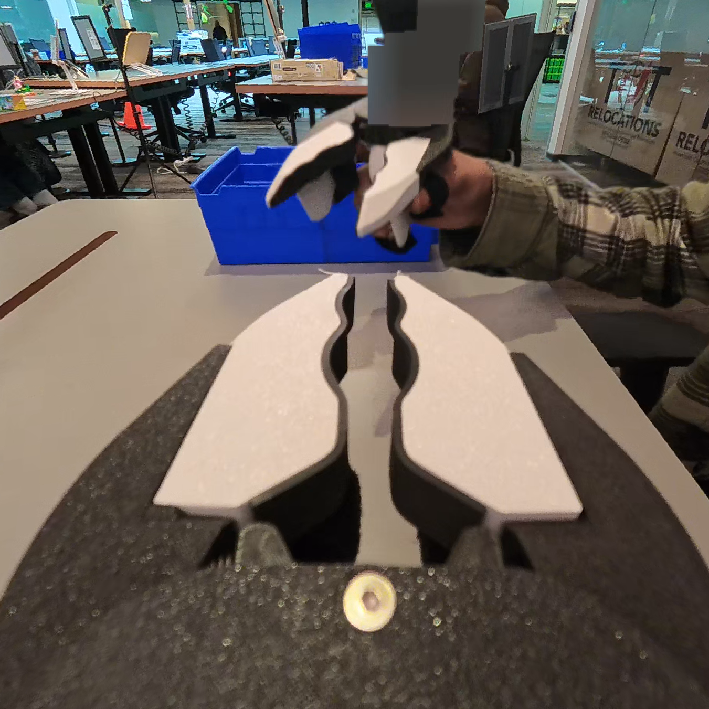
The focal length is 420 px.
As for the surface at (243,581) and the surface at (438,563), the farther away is the surface at (438,563).
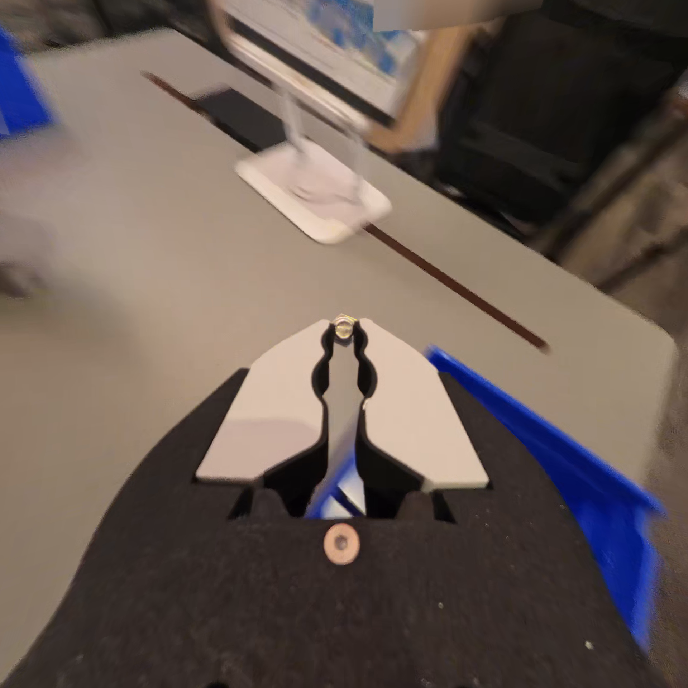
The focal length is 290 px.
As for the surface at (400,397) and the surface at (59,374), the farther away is the surface at (59,374).
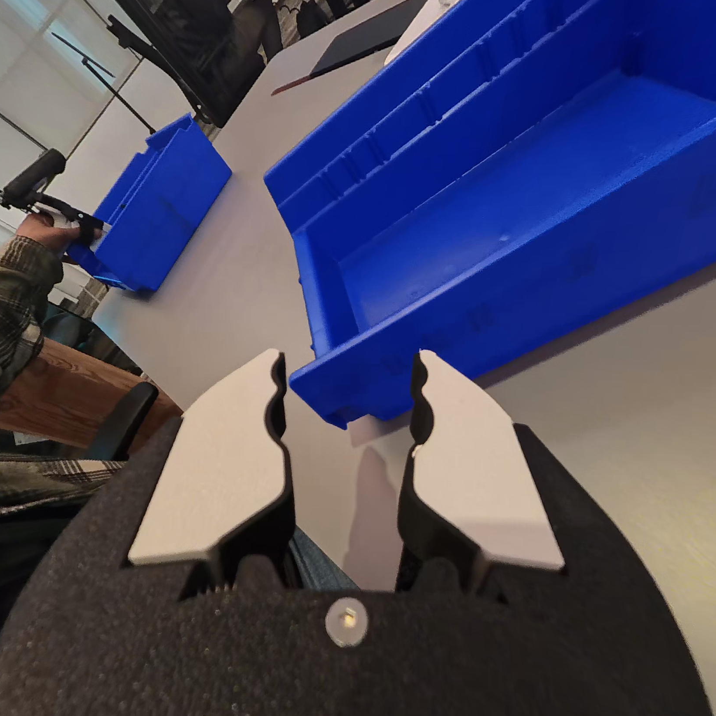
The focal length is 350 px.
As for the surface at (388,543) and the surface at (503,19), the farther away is the surface at (503,19).
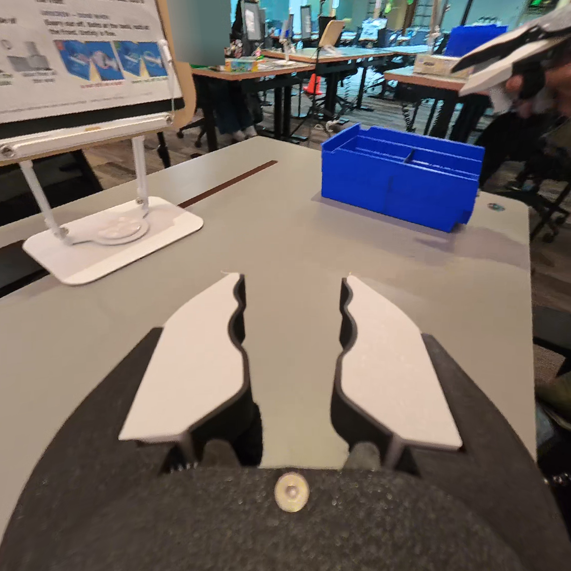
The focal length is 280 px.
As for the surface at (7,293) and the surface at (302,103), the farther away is the surface at (302,103).
